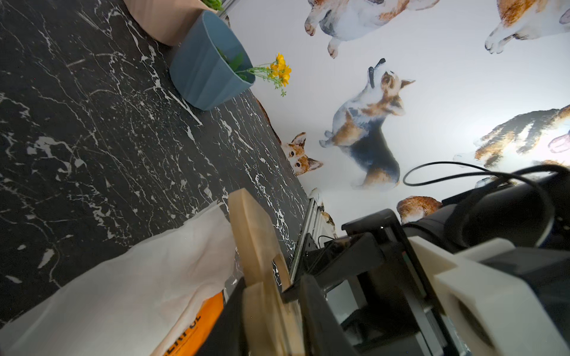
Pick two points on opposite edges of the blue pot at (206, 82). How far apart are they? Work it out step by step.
Actual span ≈ 15.9 cm
Opposite edges: (174, 85), (238, 40)
Span in pixels = √((238 - 174)² + (85 - 40)²) = 78 px
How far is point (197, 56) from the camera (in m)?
0.33
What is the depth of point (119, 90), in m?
0.29
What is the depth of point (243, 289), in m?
0.08
